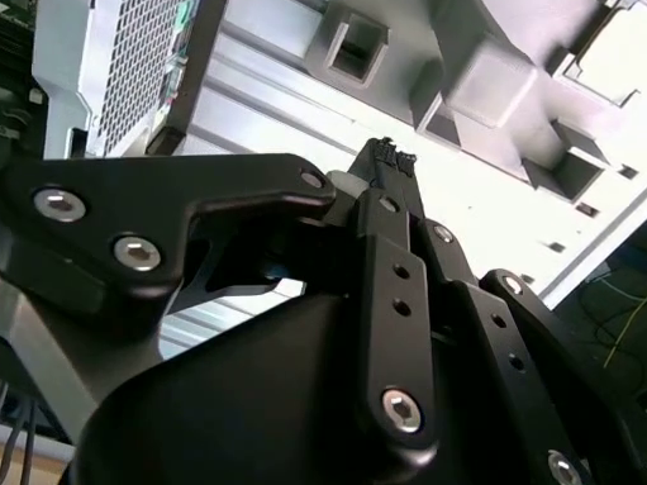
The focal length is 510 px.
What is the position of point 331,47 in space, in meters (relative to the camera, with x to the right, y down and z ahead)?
(0.005, -0.112, 0.293)

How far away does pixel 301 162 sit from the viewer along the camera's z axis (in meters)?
0.125

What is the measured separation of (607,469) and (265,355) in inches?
2.73

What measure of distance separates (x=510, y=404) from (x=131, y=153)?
27.2 centimetres

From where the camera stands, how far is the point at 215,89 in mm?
359

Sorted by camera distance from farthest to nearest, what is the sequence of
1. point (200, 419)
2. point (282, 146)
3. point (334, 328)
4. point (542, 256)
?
1. point (542, 256)
2. point (282, 146)
3. point (334, 328)
4. point (200, 419)

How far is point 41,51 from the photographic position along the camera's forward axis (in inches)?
7.01

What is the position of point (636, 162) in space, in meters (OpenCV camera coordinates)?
(0.232, -0.059, 0.363)

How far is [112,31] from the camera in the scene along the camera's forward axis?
19.4cm

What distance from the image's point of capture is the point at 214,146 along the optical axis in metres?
0.385

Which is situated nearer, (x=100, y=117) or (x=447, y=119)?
(x=100, y=117)

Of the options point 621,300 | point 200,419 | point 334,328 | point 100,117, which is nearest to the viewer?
point 200,419

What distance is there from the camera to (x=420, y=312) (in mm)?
91

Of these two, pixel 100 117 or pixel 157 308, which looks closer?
pixel 157 308

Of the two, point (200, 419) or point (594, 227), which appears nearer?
point (200, 419)

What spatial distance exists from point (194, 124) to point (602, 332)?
1.583m

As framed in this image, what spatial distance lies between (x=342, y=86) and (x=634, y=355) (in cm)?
168.6

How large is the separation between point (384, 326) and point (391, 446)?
23 millimetres

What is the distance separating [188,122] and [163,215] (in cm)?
29.0

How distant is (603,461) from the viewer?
0.092 metres

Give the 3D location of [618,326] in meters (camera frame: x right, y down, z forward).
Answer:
(0.935, 0.264, 1.534)

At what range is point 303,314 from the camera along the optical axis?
0.088 m

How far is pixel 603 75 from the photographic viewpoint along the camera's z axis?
30.9 centimetres
